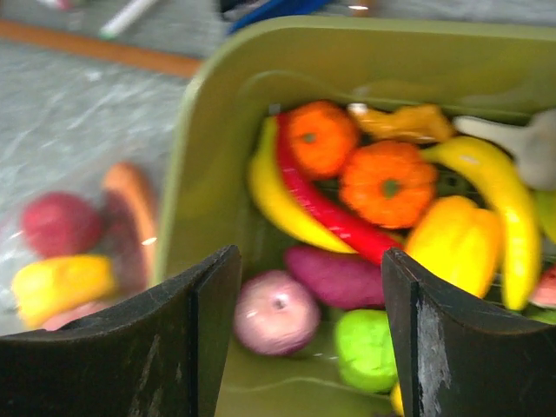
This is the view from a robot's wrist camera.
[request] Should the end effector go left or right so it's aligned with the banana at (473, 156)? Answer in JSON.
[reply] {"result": "right"}
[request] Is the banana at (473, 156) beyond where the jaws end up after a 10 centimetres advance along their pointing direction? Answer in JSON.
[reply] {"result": true}
